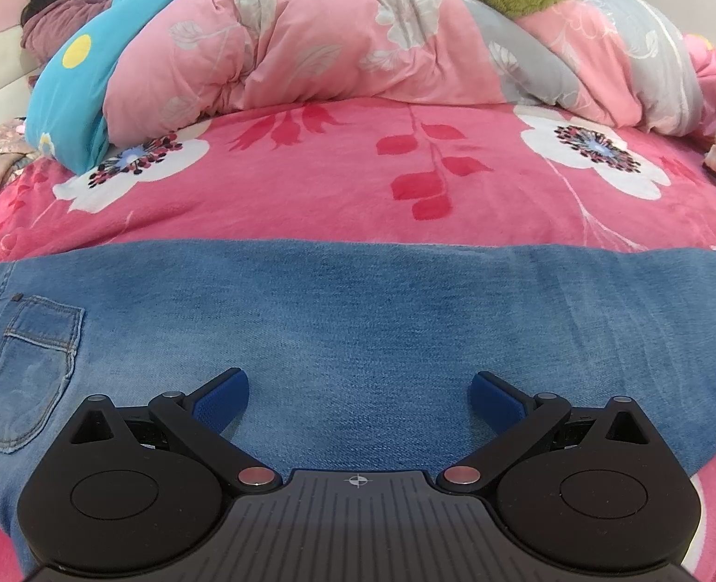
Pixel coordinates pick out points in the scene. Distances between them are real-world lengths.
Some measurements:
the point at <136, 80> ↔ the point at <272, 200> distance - 277 mm
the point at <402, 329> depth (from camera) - 162 mm
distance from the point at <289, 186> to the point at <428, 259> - 149 mm
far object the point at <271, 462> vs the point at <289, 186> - The point at <289, 186>
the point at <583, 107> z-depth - 394 mm
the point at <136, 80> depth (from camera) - 303 mm
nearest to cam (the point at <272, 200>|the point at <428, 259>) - The point at <428, 259>
